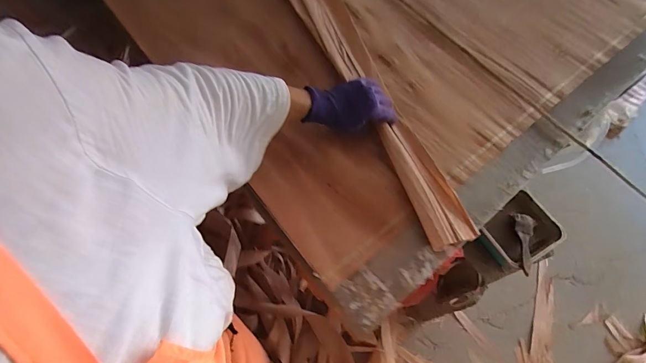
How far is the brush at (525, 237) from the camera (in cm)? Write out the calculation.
Opposite edges: (516, 212), (528, 276)
Real span parallel to the image plane: about 14.9 cm
Span in the image = sqrt((528 - 516)^2 + (276 - 212)^2) = 65 px
Focal length: about 330 px
Distance from the camera = focal length * real span / span in the image = 330 * 14.9 / 65 = 75.6 cm
